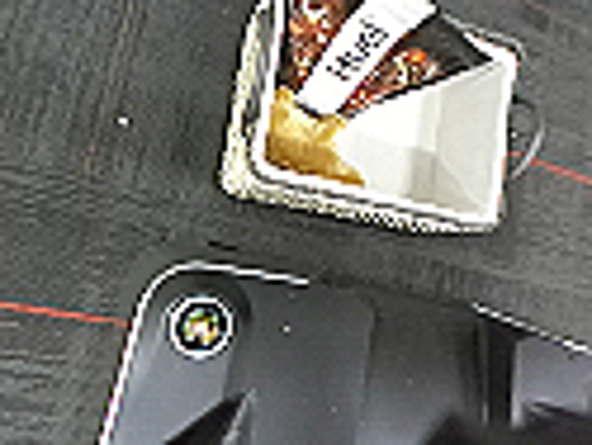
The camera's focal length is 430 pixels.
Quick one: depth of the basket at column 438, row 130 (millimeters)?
766 mm
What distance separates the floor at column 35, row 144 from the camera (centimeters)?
59.0 cm
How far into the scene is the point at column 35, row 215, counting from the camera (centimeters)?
58.5 cm
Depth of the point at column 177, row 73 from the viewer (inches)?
25.7 in
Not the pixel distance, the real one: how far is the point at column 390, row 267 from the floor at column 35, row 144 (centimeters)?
57.9 cm
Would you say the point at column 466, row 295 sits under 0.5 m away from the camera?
No
